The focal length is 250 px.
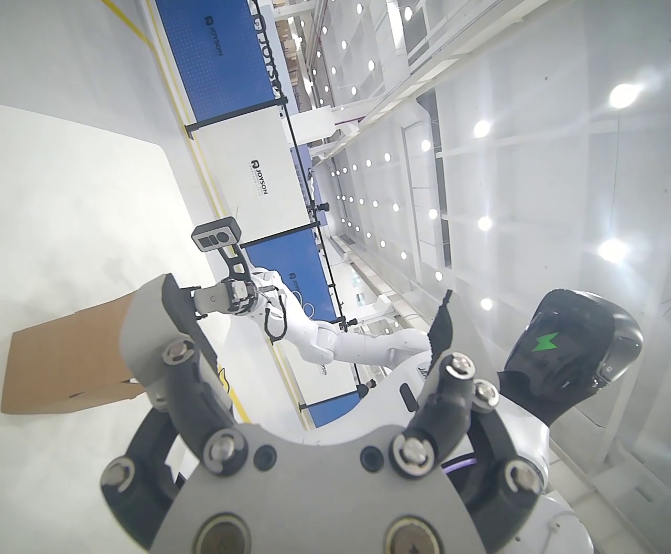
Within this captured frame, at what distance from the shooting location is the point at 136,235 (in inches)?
19.28

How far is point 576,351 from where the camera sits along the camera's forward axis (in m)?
0.418

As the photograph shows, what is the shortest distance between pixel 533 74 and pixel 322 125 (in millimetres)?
3384

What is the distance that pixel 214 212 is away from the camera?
291.6 cm

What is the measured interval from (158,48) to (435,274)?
21.232 ft

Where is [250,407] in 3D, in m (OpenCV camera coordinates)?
(-0.661, 1.190, 2.347)

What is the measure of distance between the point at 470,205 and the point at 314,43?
18.299ft

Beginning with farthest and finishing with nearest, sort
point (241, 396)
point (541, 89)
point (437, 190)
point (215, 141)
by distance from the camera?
point (437, 190) > point (541, 89) > point (215, 141) > point (241, 396)

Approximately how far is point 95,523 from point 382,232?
782.5cm

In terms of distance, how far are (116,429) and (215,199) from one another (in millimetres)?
3133

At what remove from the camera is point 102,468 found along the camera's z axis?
0.938 feet

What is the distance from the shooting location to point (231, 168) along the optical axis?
2928mm

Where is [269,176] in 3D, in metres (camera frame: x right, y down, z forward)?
(-0.609, -1.261, 2.979)

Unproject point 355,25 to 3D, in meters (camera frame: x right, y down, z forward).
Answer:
(0.781, -5.773, 5.319)

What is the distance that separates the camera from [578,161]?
3.024 m

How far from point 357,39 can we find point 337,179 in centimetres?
323.6

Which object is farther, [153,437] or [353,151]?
[353,151]

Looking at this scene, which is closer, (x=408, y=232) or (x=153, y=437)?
(x=153, y=437)

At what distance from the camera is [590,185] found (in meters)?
2.985

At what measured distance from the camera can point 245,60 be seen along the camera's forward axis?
8.345 ft

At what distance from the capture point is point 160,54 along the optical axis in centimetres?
242.9

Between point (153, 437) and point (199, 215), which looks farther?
point (199, 215)

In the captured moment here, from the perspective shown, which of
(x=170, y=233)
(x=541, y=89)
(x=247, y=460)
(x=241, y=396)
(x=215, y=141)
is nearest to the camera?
(x=247, y=460)
